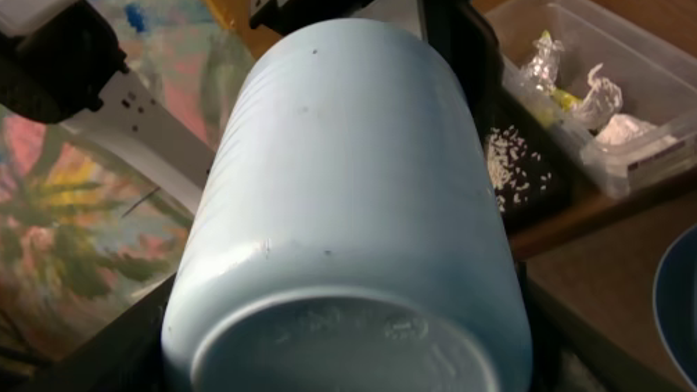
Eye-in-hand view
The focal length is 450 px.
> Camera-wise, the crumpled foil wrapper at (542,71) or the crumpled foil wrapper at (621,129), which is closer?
the crumpled foil wrapper at (621,129)
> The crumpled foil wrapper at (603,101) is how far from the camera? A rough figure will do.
53 cm
